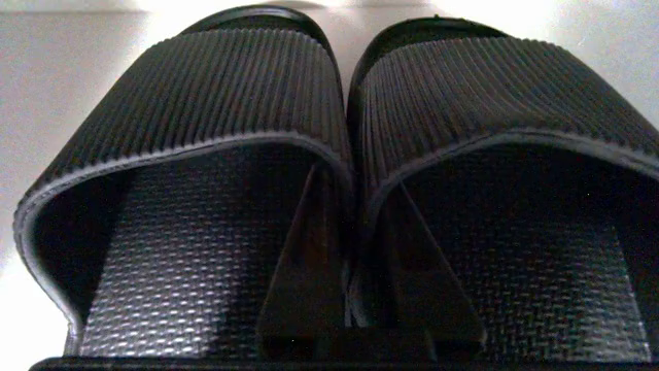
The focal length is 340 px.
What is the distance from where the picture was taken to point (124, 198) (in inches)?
4.30

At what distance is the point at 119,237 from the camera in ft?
0.334

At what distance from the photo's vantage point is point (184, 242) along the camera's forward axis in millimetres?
103

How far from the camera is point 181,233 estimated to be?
4.10 inches
